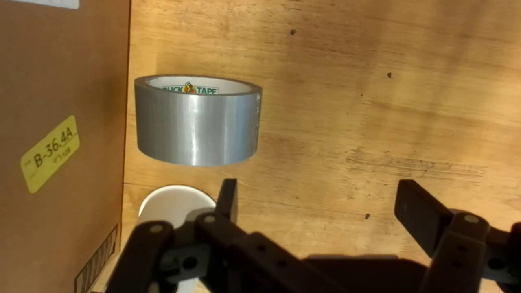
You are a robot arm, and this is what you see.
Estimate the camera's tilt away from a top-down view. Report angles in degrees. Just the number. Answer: 21
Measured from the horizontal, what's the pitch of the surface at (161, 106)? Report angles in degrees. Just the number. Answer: 19
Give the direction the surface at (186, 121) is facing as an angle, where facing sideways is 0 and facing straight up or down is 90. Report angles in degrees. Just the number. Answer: 87
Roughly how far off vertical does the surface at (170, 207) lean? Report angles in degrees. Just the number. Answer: 33
